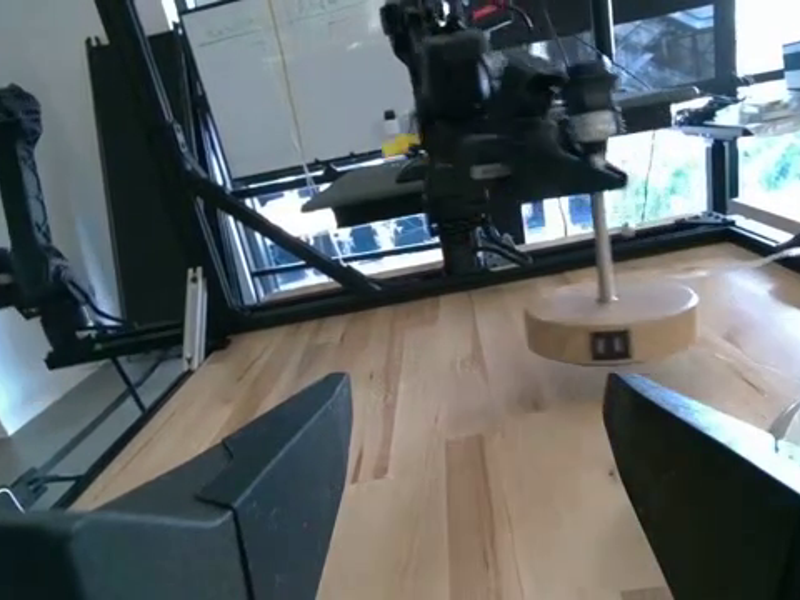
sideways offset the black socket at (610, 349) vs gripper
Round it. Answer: Right 12 centimetres
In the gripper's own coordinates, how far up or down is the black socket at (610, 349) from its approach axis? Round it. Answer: Down 12 centimetres
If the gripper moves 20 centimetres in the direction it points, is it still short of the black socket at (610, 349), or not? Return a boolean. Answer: True
